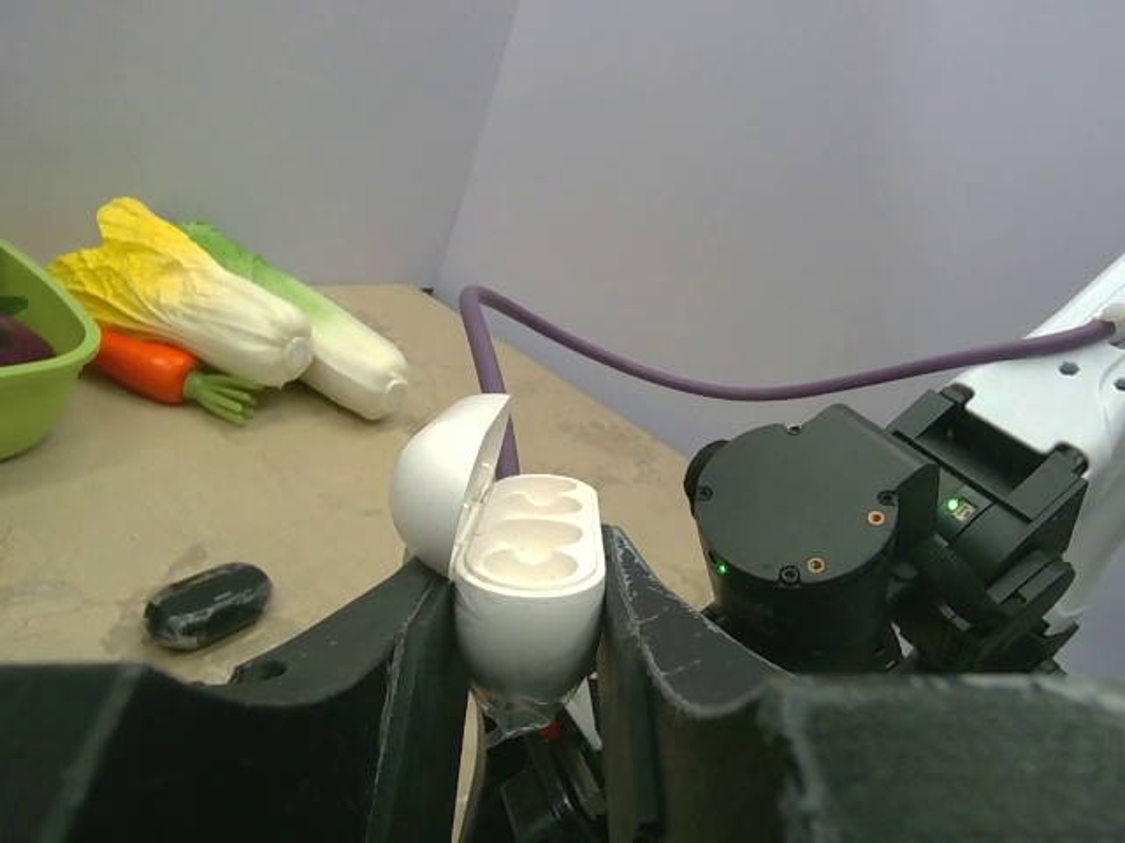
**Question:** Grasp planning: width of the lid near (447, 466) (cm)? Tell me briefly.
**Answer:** To fit around the lid near (447, 466), the fingers should spread 1.6 cm.

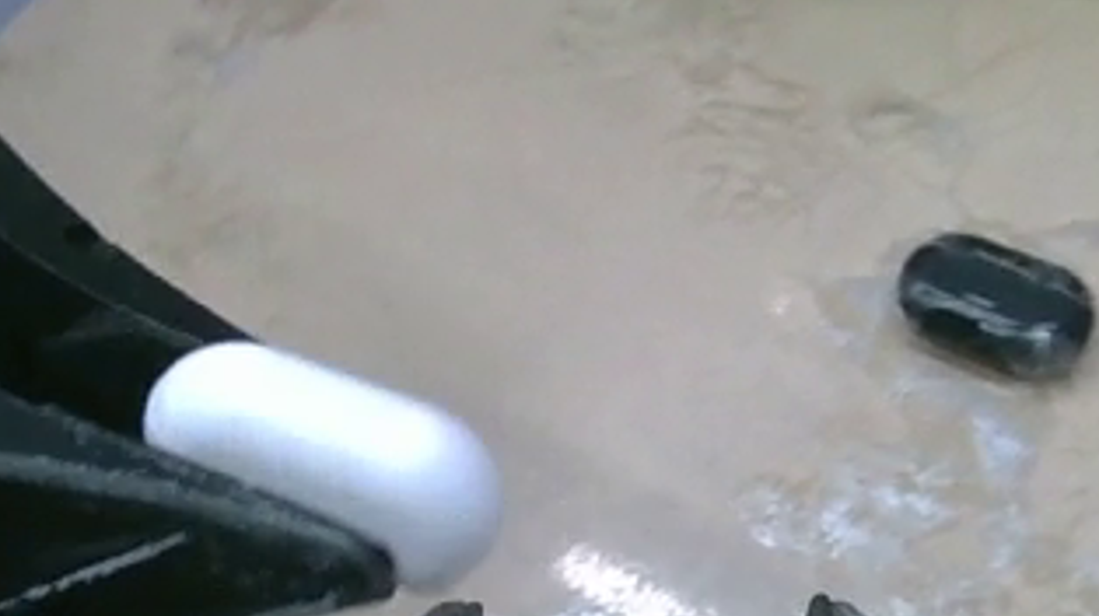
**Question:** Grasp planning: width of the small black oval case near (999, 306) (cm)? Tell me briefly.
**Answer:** To fit around the small black oval case near (999, 306), the fingers should spread 3.9 cm.

